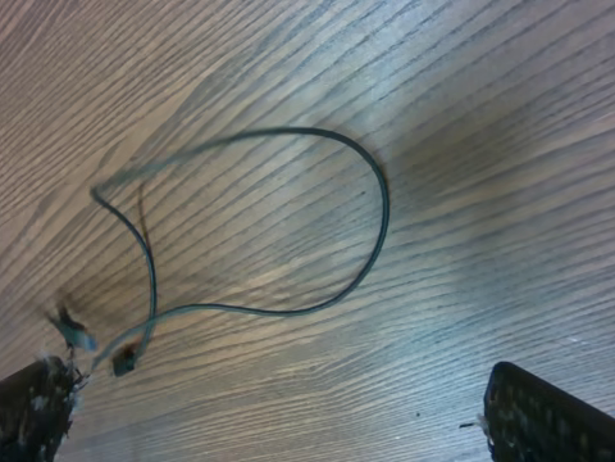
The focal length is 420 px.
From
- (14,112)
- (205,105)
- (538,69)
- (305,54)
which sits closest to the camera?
(538,69)

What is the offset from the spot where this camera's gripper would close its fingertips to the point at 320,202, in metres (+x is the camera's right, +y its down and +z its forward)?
(0.013, -0.051, 0.149)

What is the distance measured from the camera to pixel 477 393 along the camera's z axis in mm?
258

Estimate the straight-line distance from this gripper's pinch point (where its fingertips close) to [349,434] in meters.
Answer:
0.228

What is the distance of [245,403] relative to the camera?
1.008 ft

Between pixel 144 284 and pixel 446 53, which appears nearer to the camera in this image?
pixel 446 53

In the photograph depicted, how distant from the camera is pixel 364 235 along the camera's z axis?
244 mm

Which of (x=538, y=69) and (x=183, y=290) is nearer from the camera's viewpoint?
(x=538, y=69)

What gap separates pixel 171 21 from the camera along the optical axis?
231 millimetres

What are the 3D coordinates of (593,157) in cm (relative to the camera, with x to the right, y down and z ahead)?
(13.6, -3.5, 20.3)

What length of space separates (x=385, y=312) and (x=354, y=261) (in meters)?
0.037

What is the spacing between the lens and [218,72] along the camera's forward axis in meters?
0.234

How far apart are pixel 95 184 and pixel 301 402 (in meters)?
0.210

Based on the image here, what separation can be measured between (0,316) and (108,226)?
6.31 inches

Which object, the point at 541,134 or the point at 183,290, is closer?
the point at 541,134

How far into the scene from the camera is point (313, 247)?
0.833 ft

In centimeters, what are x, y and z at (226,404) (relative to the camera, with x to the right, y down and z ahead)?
(-6.2, 13.2, 31.3)

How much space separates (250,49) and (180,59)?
4.4cm

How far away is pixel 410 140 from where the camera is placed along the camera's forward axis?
0.724 feet

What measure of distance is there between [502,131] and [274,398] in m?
0.226

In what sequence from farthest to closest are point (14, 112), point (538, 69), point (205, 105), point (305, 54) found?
point (14, 112) > point (205, 105) > point (305, 54) > point (538, 69)

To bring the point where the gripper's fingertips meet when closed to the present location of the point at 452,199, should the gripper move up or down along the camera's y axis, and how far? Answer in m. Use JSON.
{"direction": "up", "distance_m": 0.051}

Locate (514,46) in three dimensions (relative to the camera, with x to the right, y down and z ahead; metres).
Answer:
(0.096, -0.086, 0.197)

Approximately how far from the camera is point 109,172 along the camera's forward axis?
0.273 meters

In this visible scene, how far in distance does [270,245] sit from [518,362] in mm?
160

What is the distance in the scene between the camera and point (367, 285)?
25.3cm

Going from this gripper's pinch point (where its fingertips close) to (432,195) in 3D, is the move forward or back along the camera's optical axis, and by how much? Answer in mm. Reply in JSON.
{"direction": "forward", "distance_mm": 132}
